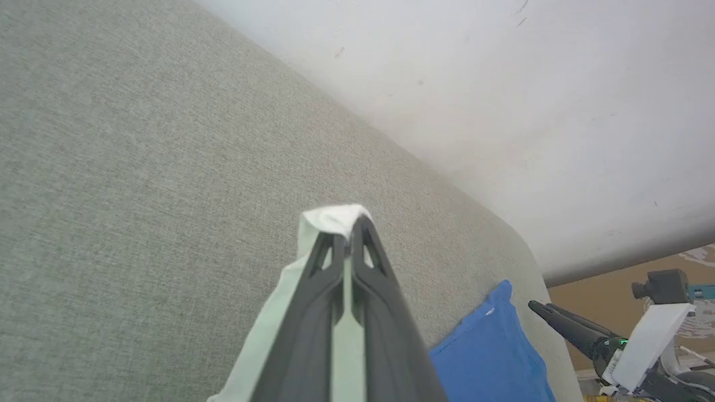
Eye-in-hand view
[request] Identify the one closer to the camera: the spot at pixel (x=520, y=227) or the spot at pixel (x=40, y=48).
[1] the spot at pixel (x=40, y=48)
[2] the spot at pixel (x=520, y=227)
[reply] 1
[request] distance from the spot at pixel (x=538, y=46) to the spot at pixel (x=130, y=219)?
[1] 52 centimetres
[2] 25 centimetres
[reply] 1
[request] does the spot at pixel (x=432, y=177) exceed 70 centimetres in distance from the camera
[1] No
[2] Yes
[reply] 1
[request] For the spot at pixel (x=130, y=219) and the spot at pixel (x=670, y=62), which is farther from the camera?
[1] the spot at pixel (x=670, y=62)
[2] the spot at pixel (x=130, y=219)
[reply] 1
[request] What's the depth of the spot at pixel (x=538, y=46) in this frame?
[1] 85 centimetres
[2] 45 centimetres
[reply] 2
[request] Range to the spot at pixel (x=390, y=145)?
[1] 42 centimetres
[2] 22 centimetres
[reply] 1
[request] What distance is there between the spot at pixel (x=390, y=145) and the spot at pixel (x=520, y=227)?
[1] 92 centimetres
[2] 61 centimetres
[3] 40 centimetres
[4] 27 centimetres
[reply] 2
